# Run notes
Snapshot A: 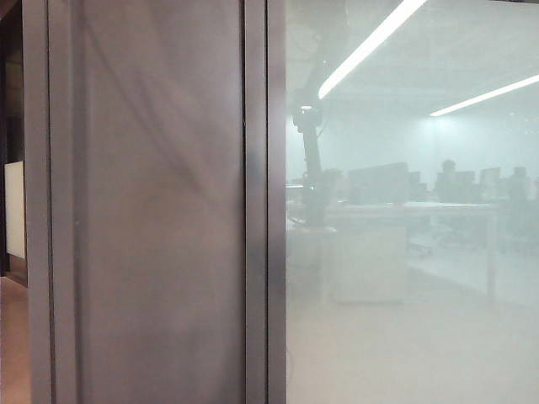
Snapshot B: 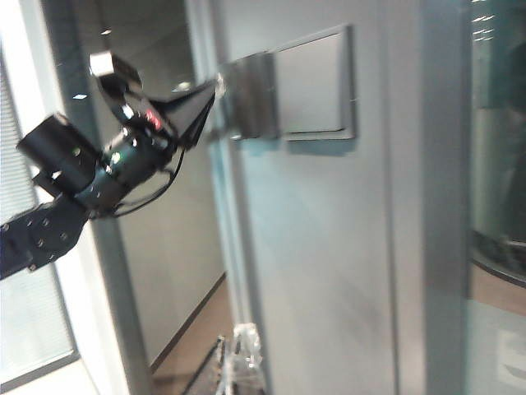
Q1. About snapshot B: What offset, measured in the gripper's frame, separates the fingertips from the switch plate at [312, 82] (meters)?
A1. 0.041 m to the right, then 0.000 m up, then 0.251 m forward

